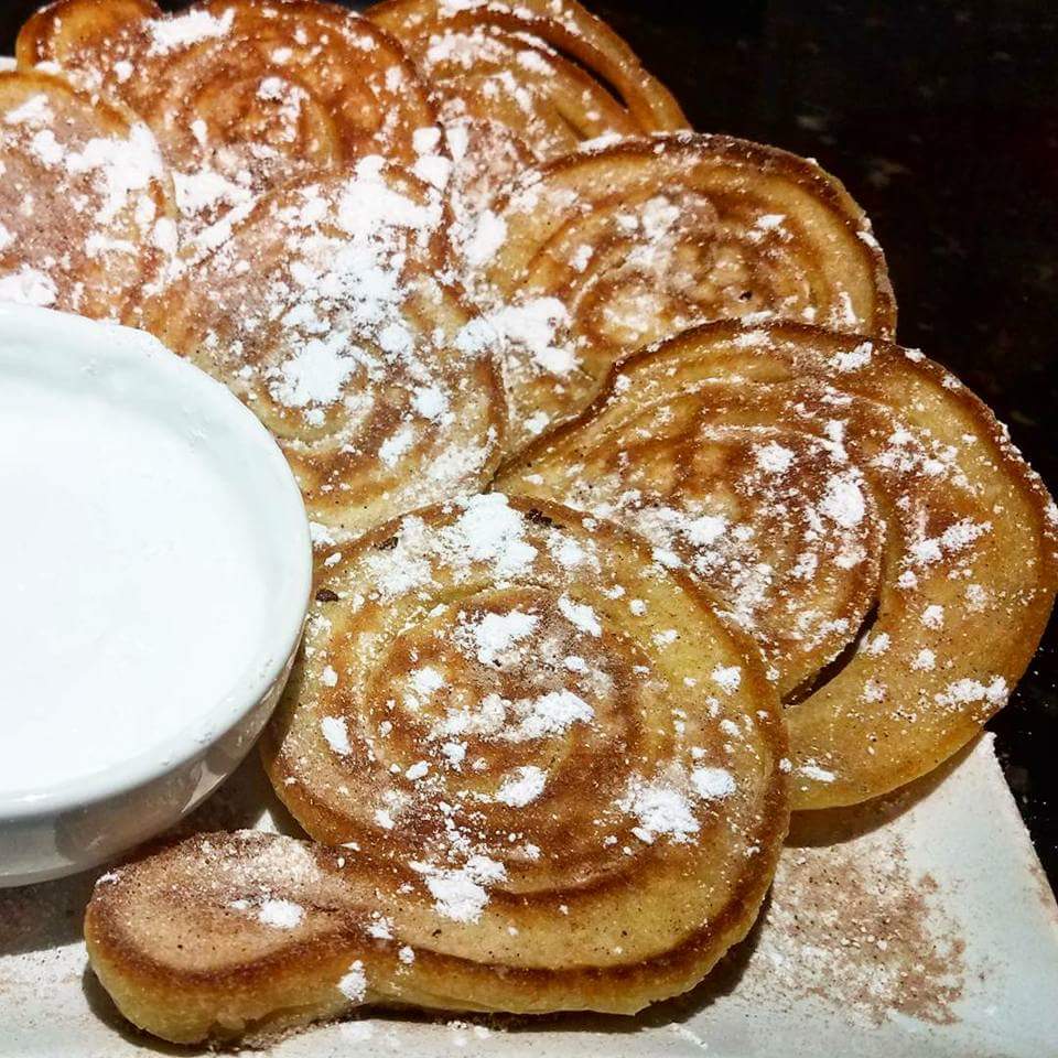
Of the point at (440, 251) and the funnel cake swirl at (477, 790), the more distant from the viewpoint is the point at (440, 251).
The point at (801, 276) lies at roughly 0.37m from the camera.
Taking depth into account, the funnel cake swirl at (477, 790) and the point at (34, 190) are 0.16m apart.
